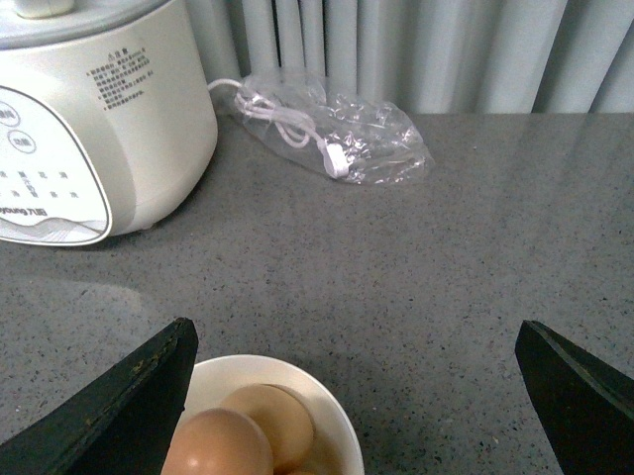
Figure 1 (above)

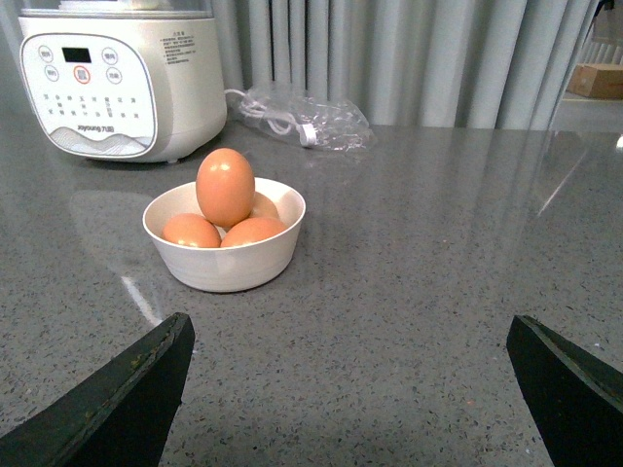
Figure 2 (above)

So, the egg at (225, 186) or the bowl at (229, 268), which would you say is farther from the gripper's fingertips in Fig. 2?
The egg.
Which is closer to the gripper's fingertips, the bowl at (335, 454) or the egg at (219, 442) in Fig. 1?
The egg.
